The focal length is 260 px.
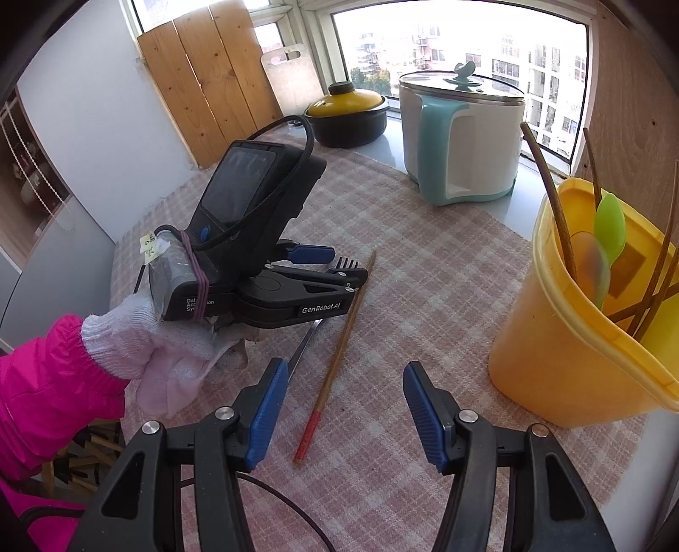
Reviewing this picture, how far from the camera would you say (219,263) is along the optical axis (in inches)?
5.01

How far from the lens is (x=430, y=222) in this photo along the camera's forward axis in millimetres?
290

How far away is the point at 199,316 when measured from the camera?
123 mm

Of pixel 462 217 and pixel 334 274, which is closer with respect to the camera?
pixel 334 274

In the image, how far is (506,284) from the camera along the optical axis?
225mm

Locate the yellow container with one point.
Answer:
(565, 353)

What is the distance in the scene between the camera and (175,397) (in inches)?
5.88

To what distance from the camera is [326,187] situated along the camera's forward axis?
369 mm

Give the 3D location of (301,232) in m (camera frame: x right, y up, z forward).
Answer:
(-0.051, 0.079, 0.323)

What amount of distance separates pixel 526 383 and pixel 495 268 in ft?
0.46

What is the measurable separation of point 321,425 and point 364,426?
36 millimetres

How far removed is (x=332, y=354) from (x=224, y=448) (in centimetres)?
16.8

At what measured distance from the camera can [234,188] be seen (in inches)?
5.26

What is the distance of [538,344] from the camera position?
0.10 metres

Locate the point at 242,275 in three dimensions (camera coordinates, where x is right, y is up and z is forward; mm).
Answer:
(-55, 11, 137)

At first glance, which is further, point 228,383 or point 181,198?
point 181,198

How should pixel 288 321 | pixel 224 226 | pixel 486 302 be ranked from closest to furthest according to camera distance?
pixel 224 226
pixel 288 321
pixel 486 302

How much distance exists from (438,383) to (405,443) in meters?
0.06

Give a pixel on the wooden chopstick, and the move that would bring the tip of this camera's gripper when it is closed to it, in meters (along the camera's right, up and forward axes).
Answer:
[340, 353], offset (-0.003, -0.014, 0.094)
